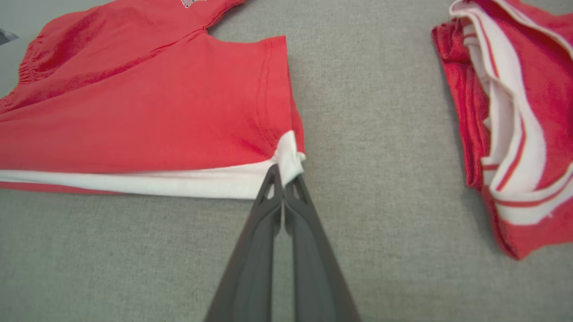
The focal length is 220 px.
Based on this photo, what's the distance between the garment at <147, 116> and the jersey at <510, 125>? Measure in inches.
My estimate is 10.1 in.

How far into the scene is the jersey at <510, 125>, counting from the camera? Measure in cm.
11.9 cm from the camera.

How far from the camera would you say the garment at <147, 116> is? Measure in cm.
Its depth is about 18.8 cm.

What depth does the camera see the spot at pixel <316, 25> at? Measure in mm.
I'd say 212 mm.

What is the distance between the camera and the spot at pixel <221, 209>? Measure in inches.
Depth: 6.0 in.

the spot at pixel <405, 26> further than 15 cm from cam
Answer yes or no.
yes

